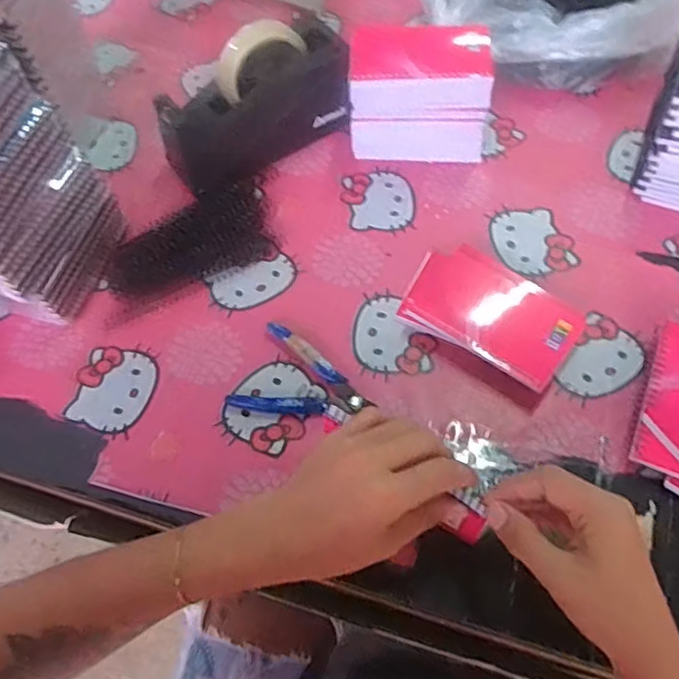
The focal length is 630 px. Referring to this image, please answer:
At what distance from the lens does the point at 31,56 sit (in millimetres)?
604

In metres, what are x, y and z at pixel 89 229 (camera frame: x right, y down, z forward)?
(-0.235, -0.104, 0.594)

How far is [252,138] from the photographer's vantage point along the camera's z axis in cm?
65.2

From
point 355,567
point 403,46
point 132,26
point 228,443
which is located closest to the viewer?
point 355,567

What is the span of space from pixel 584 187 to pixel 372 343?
11.12 inches

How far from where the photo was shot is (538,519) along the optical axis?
38.4 centimetres

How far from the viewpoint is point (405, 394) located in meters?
0.54

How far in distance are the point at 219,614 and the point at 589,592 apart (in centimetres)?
39.2

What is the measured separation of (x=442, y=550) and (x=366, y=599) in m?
0.07

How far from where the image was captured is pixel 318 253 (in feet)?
2.03

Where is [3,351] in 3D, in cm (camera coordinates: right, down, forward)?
(-31.3, 1.1, 58.7)

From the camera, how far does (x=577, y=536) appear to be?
0.37 metres

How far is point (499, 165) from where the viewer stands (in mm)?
663

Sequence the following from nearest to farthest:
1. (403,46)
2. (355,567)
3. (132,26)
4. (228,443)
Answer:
1. (355,567)
2. (228,443)
3. (403,46)
4. (132,26)

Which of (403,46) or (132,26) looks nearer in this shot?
(403,46)

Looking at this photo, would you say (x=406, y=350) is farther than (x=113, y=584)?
Yes

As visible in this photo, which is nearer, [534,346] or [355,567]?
[355,567]

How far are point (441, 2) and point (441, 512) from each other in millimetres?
578

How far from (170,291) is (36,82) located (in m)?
0.24

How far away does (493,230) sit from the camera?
622 millimetres

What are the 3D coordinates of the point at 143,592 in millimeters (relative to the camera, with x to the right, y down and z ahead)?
(-121, 157, 390)

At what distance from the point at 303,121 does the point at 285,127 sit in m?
0.02

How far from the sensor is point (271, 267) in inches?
24.14
